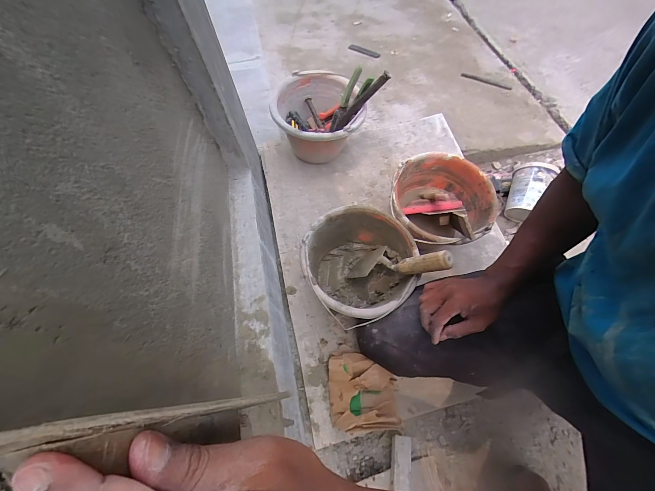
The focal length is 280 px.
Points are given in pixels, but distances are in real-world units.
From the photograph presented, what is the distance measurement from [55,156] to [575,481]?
90.8cm

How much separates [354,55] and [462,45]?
514 millimetres

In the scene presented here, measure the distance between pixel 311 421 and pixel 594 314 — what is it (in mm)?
496

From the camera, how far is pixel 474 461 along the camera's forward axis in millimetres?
568

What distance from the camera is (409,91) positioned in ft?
3.545

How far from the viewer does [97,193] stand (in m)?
0.224

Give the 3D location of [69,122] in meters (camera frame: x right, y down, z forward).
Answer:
(-0.192, -0.091, 0.211)

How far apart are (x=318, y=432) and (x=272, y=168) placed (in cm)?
67.2

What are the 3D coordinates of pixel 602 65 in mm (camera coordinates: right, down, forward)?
(1076, -704, 1113)

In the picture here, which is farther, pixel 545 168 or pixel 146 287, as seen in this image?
pixel 545 168

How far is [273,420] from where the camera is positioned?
16.26 inches

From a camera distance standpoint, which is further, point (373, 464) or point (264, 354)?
point (373, 464)

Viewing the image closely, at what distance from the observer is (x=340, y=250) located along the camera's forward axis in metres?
0.722

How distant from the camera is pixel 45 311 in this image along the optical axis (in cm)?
16.5

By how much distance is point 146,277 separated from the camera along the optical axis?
26.3 centimetres

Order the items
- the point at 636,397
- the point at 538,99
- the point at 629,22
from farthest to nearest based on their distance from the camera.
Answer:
the point at 629,22 → the point at 538,99 → the point at 636,397

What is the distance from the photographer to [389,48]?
1245 mm

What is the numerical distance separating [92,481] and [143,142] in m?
0.309

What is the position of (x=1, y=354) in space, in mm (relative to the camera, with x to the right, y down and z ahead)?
(-159, 53, 138)

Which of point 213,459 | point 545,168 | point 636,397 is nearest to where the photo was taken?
point 213,459

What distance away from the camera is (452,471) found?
0.566 meters

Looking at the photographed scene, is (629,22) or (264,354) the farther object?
(629,22)

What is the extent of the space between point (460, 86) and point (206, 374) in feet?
4.271
